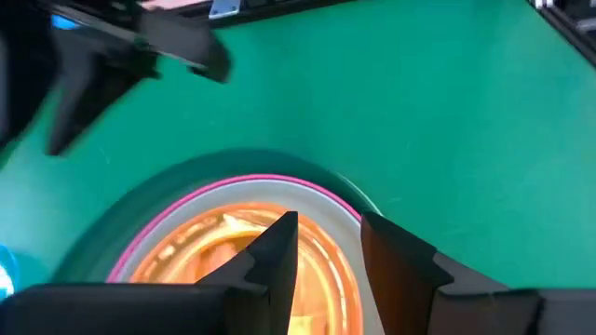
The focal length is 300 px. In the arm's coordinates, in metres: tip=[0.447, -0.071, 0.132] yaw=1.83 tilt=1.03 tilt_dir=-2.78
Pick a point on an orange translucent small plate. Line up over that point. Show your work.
Orange translucent small plate: pixel (209, 251)
Where the gripper would land: (344, 299)
Gap right in the picture ≈ -0.091 m
Gap up in the picture ≈ 0.035 m
Picture right, in the arm's axes = (cos(yaw), sin(yaw)) = (cos(1.83), sin(1.83)) = (-0.256, 0.967)
Picture up, in the arm's axes = (-sin(yaw), cos(yaw)) = (-0.967, -0.256)
Move = gap right × picture right + gap up × picture up = -0.091 × (-0.256, 0.967) + 0.035 × (-0.967, -0.256) = (-0.011, -0.097) m
New position = tip + move = (0.447, -0.071) + (-0.011, -0.097) = (0.436, -0.168) m
Distance to move = √((-0.011)² + (-0.097)²) = 0.098 m
Lined up to begin with (within 0.02 m)? 0.098 ≥ 0.02, so no
